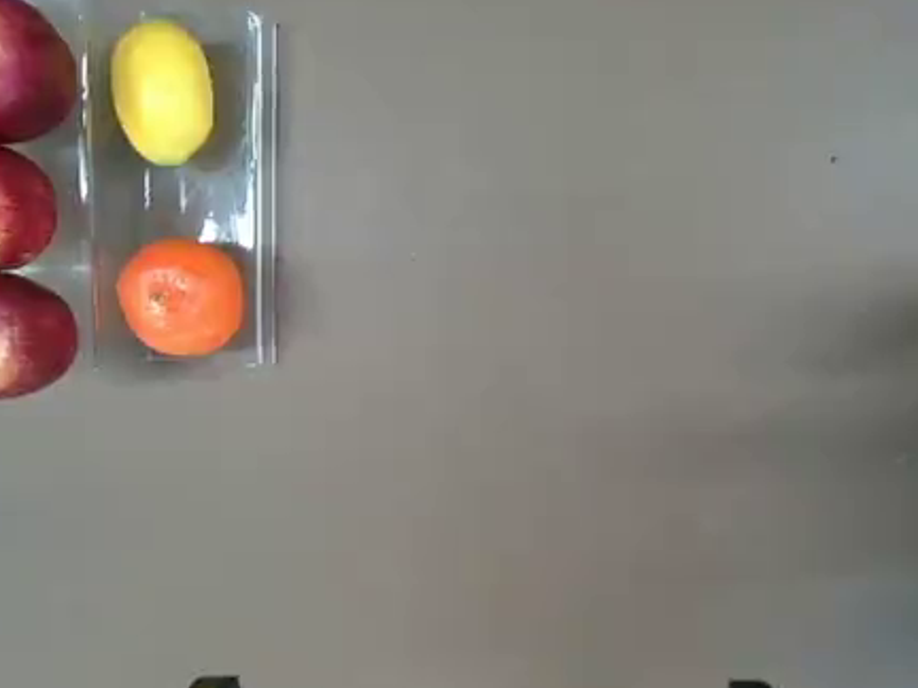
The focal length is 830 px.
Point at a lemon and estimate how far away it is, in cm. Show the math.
Position in the image: (162, 88)
Edge pixels: (163, 20), (163, 166)
Apparent span = 166 − 20 = 146 px
Real span ≈ 8.3 cm
Distance = focal length × real span ÷ apparent span = 830 × 8.3 ÷ 146 = 47.2 cm
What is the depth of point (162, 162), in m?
0.508
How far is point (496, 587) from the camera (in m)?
0.620
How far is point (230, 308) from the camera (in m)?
0.517
